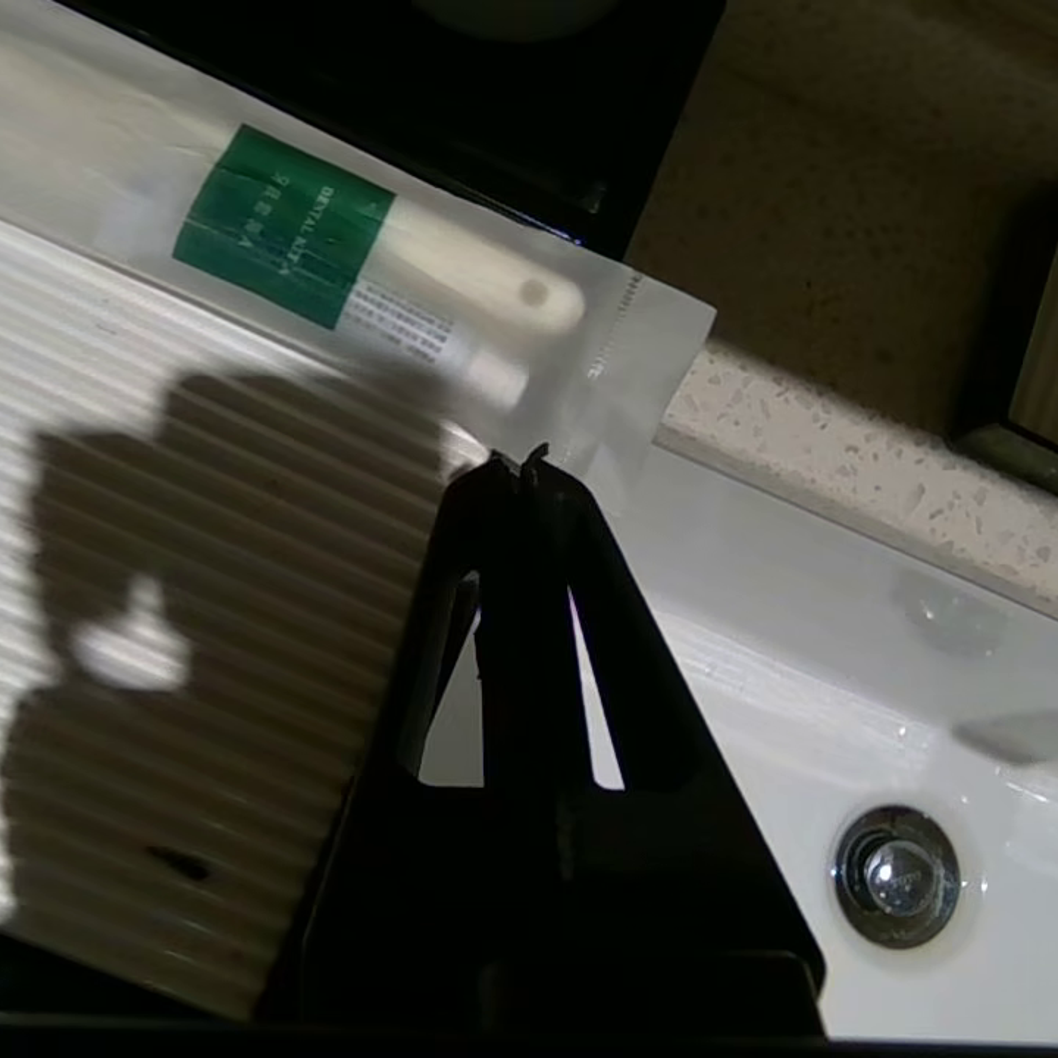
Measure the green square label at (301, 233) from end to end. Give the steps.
Actual size ~ 3.0 cm
Endpoints: (201, 187), (364, 262)
Apparent size = sqrt((364 - 201)**2 + (262 - 187)**2) = 179 px
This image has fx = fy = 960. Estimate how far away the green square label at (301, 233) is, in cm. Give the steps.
Distance from the camera = focal length * actual size / apparent size = 960 * 3.0 / 179 = 16.1 cm
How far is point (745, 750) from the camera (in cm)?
38.9
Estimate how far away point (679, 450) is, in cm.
26.0
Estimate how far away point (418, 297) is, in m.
0.17
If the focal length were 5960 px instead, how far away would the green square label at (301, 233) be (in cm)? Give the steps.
Distance from the camera = focal length * actual size / apparent size = 5960 * 3.0 / 179 = 99.9 cm
